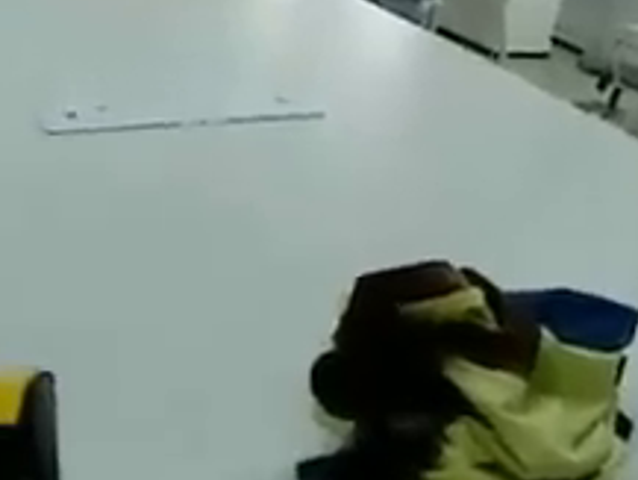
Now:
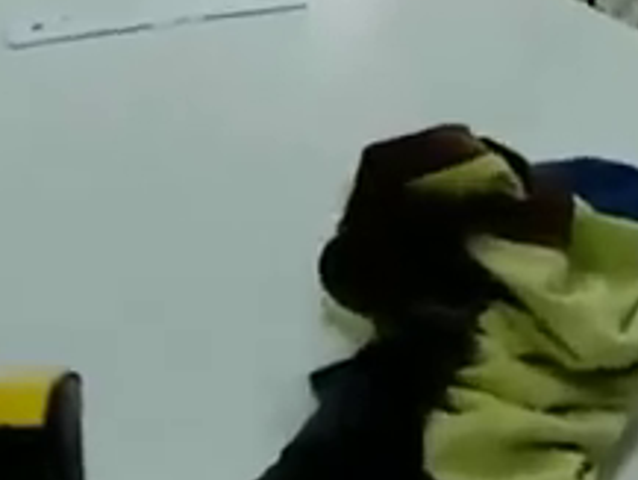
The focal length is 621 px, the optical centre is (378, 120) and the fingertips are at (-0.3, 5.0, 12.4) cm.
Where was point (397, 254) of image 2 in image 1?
[379, 369]
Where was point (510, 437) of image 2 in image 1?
out of view
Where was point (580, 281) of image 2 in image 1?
[537, 403]
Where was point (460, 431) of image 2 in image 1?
out of view
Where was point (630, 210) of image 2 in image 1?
[594, 341]
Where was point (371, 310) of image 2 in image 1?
[352, 417]
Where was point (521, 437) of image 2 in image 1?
out of view
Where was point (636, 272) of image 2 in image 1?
[594, 397]
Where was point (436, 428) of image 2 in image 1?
out of view
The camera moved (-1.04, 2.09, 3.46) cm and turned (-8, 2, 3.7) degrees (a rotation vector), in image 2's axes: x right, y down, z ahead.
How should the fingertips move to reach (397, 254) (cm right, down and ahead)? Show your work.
In image 1: (379, 369)
Lens distortion: large, but it mostly cancels out here
With the camera's turn undone = (379, 369) rotated by (8, -2, -3.7) degrees = (370, 273)
Parallax in x = 370 - 397 = -27 px
Pixels from centre = 370 - 378 = -8 px
Depth = (focal length × move right - pixels from centre × move ahead) / parallax = (621 × (-1.04) - (-8) × 3.46) / (-27) = (-645.84 - (-27.68)) / (-27) = -618.16 / (-27) = 22.9 cm
Right of the camera = (x - centre x) × depth / focal length = (397 - 378) × 22.9 / 621 = 0.7 cm
Down from the camera = (y - centre y) × depth / focal length = (254 - 120) × 22.9 / 621 = 4.9 cm
From the fingertips = (right, down, depth) - fingertips = (0.7, 4.9, 22.9) - (-0.3, 5.0, 12.4) = (1.0, -0.1, 10.5) cm
Is that point where the fingertips would close? no
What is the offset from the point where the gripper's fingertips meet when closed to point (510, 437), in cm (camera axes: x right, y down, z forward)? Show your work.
In image 1: out of view, so can't triangulate
Depth by eye ≈ 19.0 cm
Right of the camera ≈ 4.5 cm
Down from the camera ≈ 10.9 cm
From the fingertips = (right, down, depth) - fingertips = (4.5, 10.9, 19.0) - (-0.3, 5.0, 12.4) = (4.8, 5.9, 6.6) cm
Is that point where the fingertips would close? no
